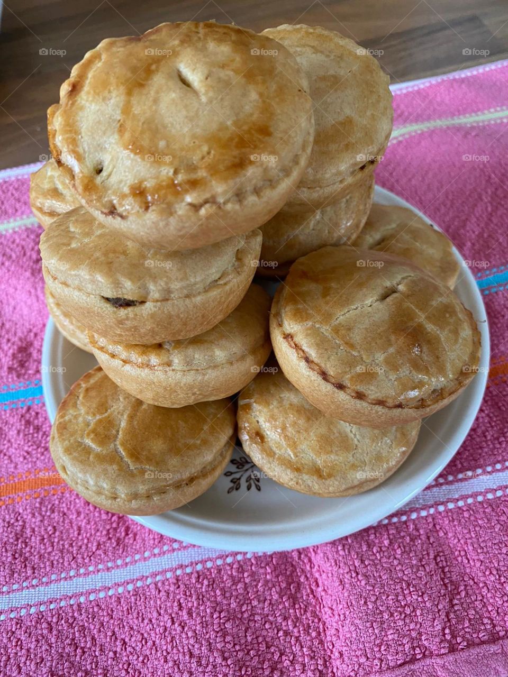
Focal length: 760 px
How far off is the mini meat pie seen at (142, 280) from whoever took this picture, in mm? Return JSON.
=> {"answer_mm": 242}
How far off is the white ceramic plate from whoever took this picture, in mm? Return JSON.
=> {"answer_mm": 300}
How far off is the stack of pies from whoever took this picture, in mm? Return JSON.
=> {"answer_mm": 245}
